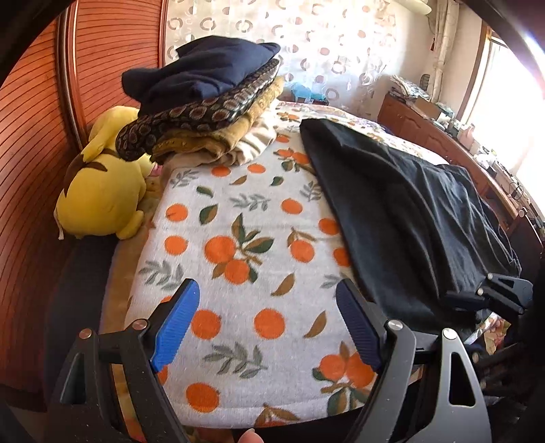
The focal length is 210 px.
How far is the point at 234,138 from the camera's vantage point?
192mm

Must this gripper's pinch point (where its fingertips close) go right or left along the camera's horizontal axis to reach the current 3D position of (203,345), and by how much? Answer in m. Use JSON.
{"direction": "left", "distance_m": 0.038}

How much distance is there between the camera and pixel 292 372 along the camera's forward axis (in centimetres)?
10.5

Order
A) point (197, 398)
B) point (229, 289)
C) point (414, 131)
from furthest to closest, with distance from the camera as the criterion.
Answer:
point (414, 131) → point (229, 289) → point (197, 398)

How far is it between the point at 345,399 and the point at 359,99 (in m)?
2.283

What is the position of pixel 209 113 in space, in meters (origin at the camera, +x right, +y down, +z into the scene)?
(-0.051, -0.103, 0.161)

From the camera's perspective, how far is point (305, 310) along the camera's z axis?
5.24 inches

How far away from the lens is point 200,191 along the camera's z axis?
0.188m

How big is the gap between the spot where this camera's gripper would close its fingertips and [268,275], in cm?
1.6

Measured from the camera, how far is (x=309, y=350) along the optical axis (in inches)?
4.54

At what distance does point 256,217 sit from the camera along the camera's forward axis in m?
0.179

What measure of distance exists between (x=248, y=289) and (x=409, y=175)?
0.268 m

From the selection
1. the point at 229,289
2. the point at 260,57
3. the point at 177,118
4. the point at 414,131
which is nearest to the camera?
the point at 229,289

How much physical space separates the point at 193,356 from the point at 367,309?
98 millimetres

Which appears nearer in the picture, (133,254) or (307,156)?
(307,156)

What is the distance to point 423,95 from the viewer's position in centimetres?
124.9

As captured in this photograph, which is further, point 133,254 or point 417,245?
point 133,254

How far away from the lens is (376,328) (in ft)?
0.225

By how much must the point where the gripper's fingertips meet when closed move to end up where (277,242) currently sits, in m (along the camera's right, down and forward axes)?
(0.008, -0.025, 0.036)

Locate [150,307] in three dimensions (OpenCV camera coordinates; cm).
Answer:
(-7.6, 5.0, 11.5)

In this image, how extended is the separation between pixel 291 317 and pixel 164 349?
0.085 m

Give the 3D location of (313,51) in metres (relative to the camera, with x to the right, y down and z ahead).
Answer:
(0.412, -1.593, 1.340)

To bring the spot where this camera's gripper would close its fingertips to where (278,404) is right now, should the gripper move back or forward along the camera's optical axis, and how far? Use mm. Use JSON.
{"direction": "back", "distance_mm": 40}

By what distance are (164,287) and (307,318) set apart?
3.86 inches

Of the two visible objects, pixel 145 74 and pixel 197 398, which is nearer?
pixel 197 398

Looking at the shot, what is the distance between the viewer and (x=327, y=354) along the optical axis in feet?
0.375

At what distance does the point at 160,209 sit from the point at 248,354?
13.7 cm
